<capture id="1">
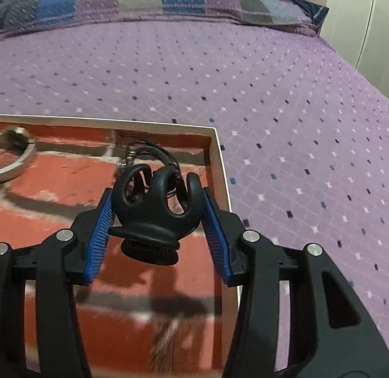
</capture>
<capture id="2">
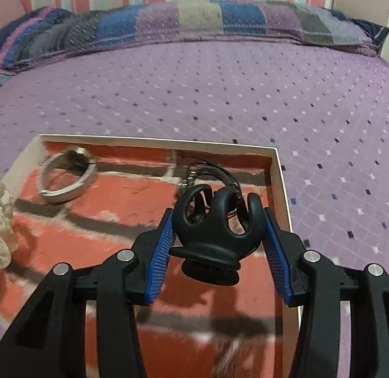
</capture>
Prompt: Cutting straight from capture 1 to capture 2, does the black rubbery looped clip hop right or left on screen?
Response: right

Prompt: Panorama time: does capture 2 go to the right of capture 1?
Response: no

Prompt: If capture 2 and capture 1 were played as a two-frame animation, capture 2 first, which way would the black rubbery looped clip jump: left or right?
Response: left

